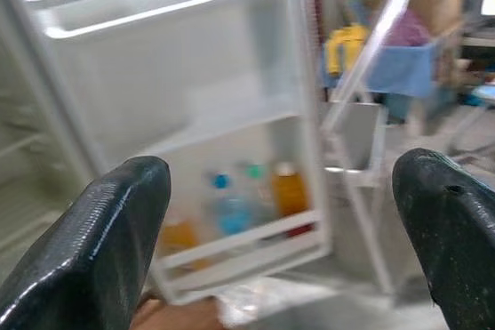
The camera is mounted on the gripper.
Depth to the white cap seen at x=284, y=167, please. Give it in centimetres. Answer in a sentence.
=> Looking through the camera, the white cap seen at x=284, y=167 is about 68.7 centimetres away.
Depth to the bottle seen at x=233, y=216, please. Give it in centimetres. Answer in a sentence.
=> Looking through the camera, the bottle seen at x=233, y=216 is about 68.3 centimetres away.
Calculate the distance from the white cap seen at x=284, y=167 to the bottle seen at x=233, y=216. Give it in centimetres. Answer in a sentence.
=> The actual distance between the white cap seen at x=284, y=167 and the bottle seen at x=233, y=216 is close to 13.5 centimetres.
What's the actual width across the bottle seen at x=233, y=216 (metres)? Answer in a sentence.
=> The estimated width of the bottle seen at x=233, y=216 is 0.062 metres.
